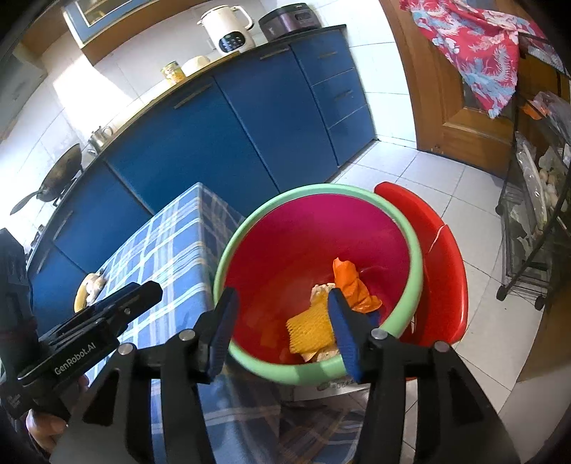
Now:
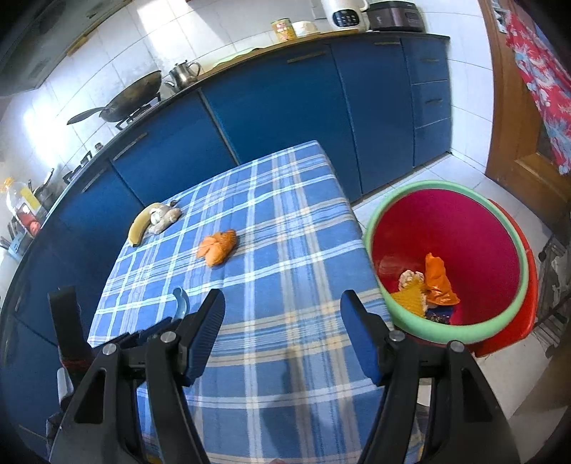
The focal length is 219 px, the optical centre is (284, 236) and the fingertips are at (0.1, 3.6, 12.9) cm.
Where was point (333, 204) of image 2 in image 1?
[189, 250]
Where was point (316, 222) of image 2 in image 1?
[174, 273]
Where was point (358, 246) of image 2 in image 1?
[198, 290]
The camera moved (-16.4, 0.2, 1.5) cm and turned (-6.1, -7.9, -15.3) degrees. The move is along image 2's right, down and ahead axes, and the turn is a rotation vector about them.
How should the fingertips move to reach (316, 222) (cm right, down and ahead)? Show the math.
Match in image 1: (174, 273)
Lens distortion: too large to triangulate
Estimated depth ~ 29.2 cm
Right of the camera = (x - centre x) * depth / focal length = (316 - 284) * 29.2 / 219 = 4.3 cm
Down from the camera = (y - centre y) * depth / focal length = (222 - 236) * 29.2 / 219 = -1.9 cm
From the fingertips = (right, down, depth) - fingertips = (4.3, -1.9, 29.2) - (0.1, 3.6, 12.9) = (4.2, -5.5, 16.3) cm
Is that point where the fingertips would close? no
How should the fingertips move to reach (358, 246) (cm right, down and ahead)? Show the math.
Match in image 1: (198, 290)
Lens distortion: too large to triangulate
Estimated depth ~ 24.3 cm
Right of the camera ~ 8.6 cm
Down from the camera ~ 1.2 cm
From the fingertips = (right, down, depth) - fingertips = (8.6, 1.2, 24.3) - (0.1, 3.6, 12.9) = (8.5, -2.4, 11.4) cm
Is that point where the fingertips would close? no
